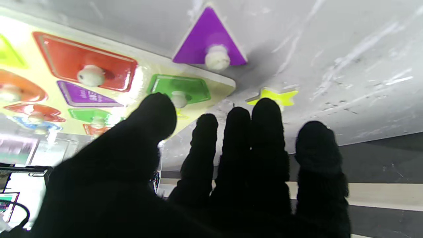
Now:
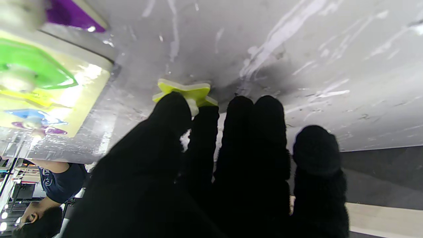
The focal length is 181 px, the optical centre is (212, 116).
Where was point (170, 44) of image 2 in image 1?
[280, 65]
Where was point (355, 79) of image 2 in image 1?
[417, 67]
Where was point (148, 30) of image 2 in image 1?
[270, 59]
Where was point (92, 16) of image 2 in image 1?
[241, 57]
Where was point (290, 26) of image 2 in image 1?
[369, 42]
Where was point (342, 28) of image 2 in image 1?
[407, 38]
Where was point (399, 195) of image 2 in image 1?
out of view
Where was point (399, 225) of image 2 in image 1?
out of view
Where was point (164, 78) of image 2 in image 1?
[266, 86]
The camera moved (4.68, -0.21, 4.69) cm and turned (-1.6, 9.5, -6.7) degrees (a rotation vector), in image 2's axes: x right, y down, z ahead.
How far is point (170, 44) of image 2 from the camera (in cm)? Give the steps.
In image 1: (280, 65)
Lens distortion: small
Corrected for the turn = (280, 65) rotated by (1.6, -9.5, 6.7) degrees = (253, 68)
Parallax in x = 253 - 170 = 83 px
Pixels from centre = 253 - 212 = 41 px
Depth = (focal length · move right - pixels from centre · move ahead) / parallax = (181 · 4.68 - 41 · 4.69) / 83 = (847.08 - 192.29) / 83 = 654.79 / 83 = 7.9 cm
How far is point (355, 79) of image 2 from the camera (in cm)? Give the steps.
In image 1: (417, 67)
Lens distortion: too large to triangulate
Estimated depth ≈ 9.6 cm
